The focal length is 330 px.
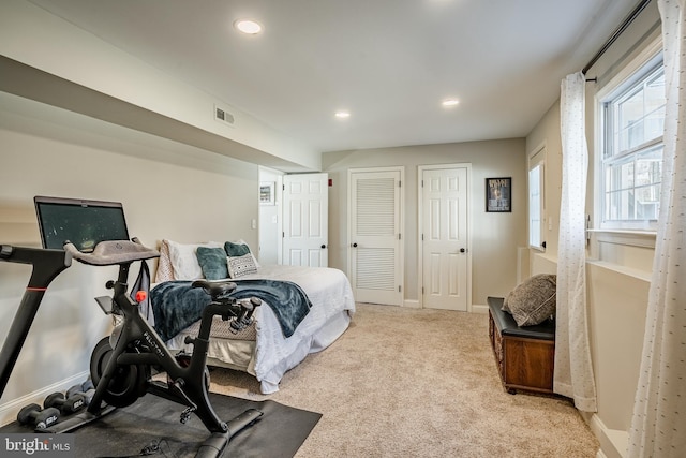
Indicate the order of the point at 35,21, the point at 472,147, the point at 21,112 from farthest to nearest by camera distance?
the point at 472,147 → the point at 21,112 → the point at 35,21

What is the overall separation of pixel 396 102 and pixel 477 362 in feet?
8.49

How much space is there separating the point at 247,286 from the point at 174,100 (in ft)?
5.46

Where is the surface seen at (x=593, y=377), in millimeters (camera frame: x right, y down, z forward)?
(1555, 919, 2076)

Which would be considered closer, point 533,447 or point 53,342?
point 533,447

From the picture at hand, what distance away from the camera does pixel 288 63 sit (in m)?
2.50

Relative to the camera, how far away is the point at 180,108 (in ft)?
9.09

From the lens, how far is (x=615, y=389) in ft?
5.97

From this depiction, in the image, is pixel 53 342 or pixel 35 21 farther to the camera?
pixel 53 342

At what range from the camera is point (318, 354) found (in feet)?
10.7

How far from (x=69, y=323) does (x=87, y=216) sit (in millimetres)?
883

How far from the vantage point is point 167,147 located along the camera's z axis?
11.4 ft

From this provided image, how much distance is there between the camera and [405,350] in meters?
3.38

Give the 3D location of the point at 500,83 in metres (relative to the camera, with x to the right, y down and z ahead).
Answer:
(1.34, -1.25, 2.86)

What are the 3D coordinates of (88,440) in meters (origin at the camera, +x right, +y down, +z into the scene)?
(-1.50, 1.24, 1.97)

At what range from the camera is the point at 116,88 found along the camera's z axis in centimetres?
226

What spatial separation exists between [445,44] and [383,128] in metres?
1.97

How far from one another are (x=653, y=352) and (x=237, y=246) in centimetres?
363

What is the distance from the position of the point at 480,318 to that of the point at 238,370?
3264mm

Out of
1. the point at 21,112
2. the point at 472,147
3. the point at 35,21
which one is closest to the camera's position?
the point at 35,21

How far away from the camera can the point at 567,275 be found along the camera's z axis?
89.4 inches

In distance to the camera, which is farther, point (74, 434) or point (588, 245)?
point (588, 245)

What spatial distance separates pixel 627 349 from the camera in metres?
1.70
